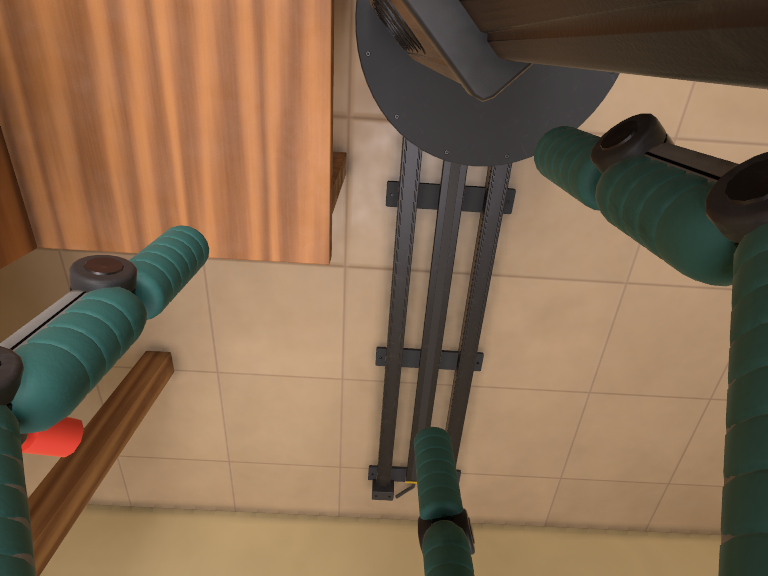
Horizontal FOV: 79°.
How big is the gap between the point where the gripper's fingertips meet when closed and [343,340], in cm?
113.2

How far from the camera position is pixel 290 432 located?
4.736 ft

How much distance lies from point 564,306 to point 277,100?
3.089 feet

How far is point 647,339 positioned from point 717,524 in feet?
2.913

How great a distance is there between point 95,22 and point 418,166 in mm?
641

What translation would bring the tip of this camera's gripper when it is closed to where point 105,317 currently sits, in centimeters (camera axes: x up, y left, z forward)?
(-0.4, 6.5, -6.3)

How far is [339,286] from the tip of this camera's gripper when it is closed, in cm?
104.7

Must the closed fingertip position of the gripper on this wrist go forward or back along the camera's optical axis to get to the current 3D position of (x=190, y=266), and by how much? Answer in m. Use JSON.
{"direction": "back", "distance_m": 0.025}

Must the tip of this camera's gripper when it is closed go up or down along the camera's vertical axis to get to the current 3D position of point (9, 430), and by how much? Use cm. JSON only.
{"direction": "down", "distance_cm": 2.1}

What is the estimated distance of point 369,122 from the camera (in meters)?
1.020

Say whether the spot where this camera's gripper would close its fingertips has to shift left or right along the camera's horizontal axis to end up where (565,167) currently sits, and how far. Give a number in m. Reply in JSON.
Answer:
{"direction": "right", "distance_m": 0.044}

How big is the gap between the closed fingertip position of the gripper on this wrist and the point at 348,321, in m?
1.097

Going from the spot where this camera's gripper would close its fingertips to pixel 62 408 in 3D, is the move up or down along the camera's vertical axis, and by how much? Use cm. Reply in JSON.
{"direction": "down", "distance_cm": 2.1}

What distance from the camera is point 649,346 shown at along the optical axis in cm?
128.4

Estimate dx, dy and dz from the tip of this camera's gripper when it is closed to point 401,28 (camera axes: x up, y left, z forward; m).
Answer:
(0.198, -0.011, 0.183)

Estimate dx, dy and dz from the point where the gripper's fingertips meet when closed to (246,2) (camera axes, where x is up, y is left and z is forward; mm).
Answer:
(320, 155, 349)

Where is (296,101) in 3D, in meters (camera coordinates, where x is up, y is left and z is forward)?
(0.226, 0.106, 0.563)

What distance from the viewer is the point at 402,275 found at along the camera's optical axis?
1147 mm

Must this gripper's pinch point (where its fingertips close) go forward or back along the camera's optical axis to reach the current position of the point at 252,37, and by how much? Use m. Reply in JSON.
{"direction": "forward", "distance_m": 0.365}

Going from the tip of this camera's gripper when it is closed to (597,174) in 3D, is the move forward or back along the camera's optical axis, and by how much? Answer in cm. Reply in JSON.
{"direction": "back", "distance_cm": 5.8}
